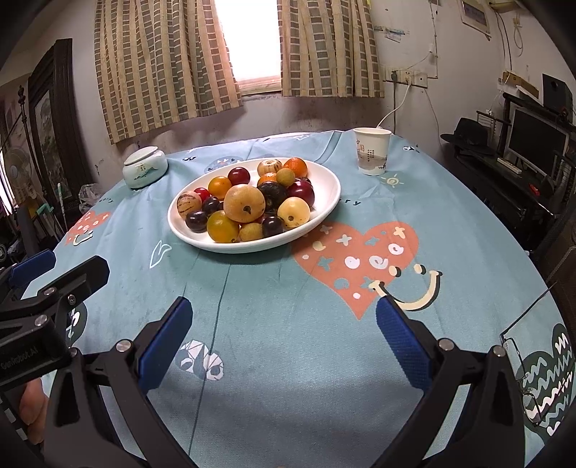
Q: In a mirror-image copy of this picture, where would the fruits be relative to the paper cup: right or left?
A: right
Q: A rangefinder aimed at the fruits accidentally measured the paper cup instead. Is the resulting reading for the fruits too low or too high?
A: too high
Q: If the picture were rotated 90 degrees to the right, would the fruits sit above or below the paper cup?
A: above
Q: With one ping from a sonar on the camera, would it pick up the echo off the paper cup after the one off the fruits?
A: yes
